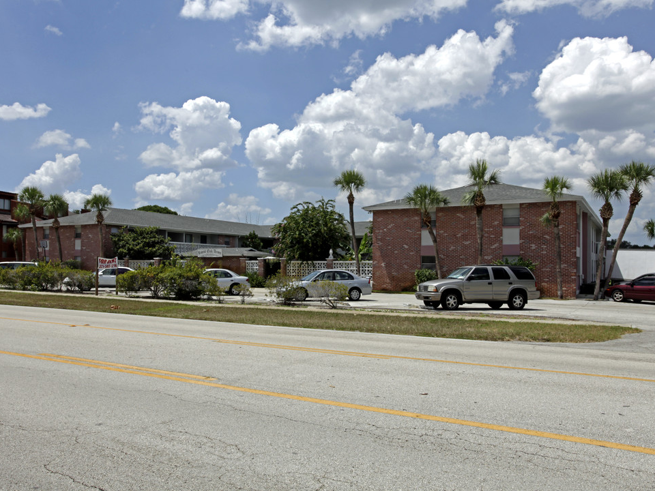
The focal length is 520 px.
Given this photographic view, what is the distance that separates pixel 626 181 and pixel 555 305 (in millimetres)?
8342

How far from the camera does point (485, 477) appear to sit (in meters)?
4.13

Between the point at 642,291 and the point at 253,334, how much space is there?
20219mm

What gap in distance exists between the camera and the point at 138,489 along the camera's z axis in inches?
155

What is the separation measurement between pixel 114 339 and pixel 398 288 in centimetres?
2351

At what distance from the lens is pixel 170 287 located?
81.8ft

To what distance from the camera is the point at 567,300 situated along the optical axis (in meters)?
27.3

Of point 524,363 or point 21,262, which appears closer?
point 524,363

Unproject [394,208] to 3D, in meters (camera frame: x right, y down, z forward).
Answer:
(4.24, -2.35, 32.84)

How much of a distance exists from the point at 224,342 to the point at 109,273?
2586 centimetres

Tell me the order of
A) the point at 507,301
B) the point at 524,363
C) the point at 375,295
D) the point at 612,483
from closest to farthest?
the point at 612,483
the point at 524,363
the point at 507,301
the point at 375,295

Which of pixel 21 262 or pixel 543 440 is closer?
pixel 543 440

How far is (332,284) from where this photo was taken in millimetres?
20848

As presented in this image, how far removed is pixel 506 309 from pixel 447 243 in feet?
35.1

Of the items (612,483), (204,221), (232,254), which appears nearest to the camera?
(612,483)

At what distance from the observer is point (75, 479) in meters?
4.11

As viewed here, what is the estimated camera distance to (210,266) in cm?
3895

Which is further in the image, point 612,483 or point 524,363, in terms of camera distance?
point 524,363

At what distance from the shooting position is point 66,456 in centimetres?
455

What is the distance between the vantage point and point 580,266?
31.8m

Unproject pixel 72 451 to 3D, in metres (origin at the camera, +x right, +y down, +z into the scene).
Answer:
(-2.30, 1.86, 4.65)

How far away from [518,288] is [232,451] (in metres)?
17.9

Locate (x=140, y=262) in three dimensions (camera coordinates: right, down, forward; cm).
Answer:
(-1599, 143, 4411)
